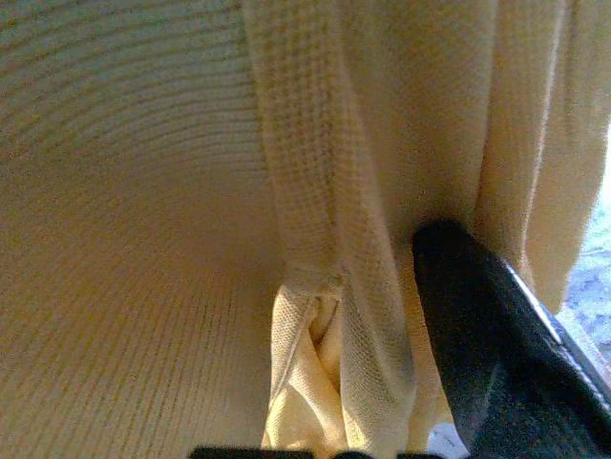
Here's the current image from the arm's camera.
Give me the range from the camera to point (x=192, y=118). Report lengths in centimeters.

approx. 5.8 centimeters

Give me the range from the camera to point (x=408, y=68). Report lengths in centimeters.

approx. 6.5 centimeters

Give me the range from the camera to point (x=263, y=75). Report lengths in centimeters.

approx. 5.7 centimeters

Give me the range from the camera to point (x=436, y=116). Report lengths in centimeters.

approx. 6.9 centimeters

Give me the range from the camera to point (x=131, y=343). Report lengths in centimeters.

approx. 6.8 centimeters

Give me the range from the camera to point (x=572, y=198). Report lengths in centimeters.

approx. 10.8 centimeters

